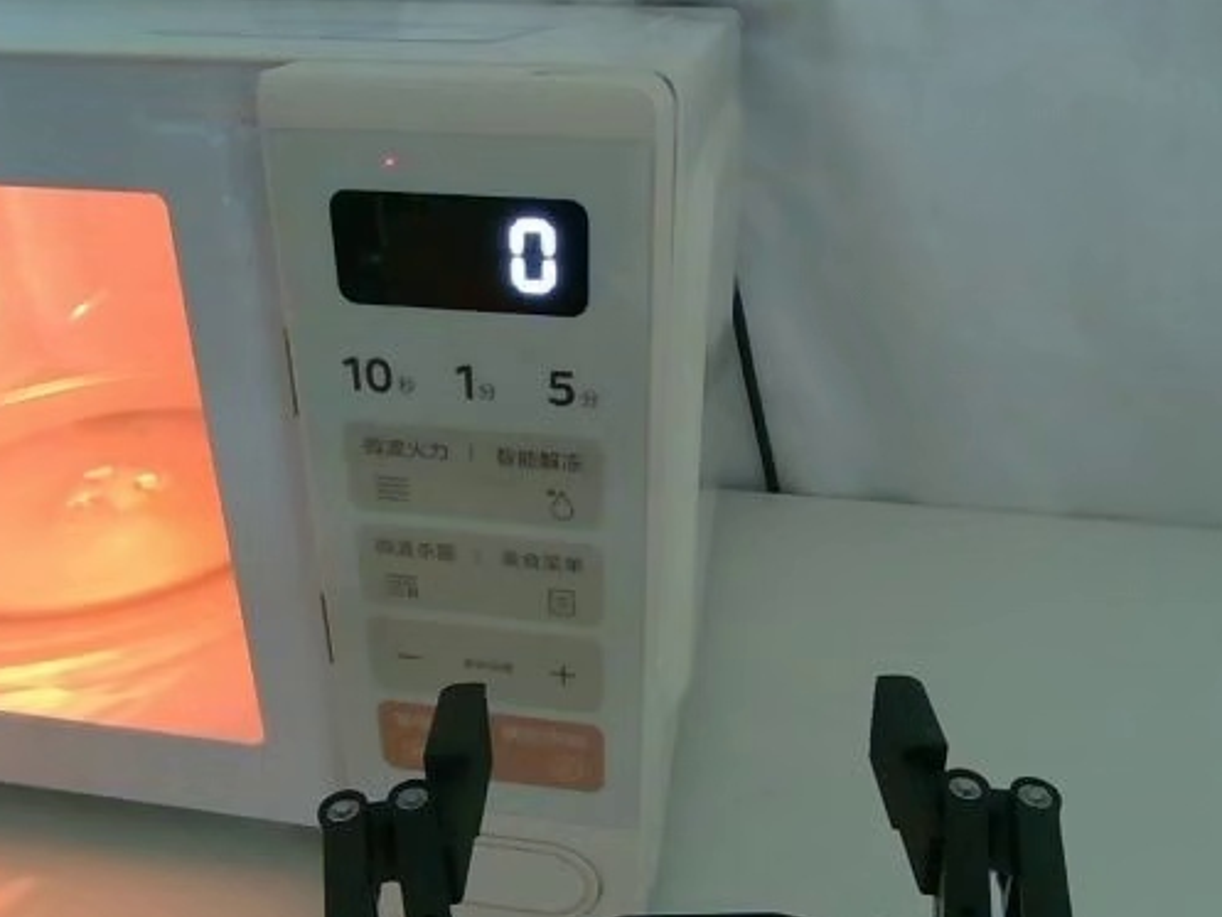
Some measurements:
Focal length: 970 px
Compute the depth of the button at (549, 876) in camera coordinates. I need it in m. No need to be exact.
0.26 m.

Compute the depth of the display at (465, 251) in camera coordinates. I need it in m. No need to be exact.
0.19 m.

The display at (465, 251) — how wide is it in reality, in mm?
23 mm.

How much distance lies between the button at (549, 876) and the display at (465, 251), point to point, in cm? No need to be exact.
17 cm.

